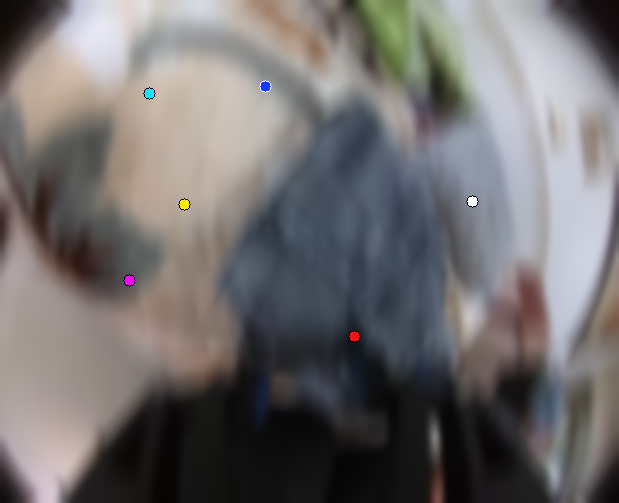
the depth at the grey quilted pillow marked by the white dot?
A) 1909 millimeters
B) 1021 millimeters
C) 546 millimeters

C

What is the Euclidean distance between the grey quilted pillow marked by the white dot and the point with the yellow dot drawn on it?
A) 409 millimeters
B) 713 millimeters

B

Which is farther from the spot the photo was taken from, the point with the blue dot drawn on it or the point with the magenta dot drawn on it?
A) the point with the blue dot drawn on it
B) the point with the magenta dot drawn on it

A

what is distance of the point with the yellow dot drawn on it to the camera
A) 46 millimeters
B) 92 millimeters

B

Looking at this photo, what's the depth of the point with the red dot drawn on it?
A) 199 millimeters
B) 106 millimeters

B

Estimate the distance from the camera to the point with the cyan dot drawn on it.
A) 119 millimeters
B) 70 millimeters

B

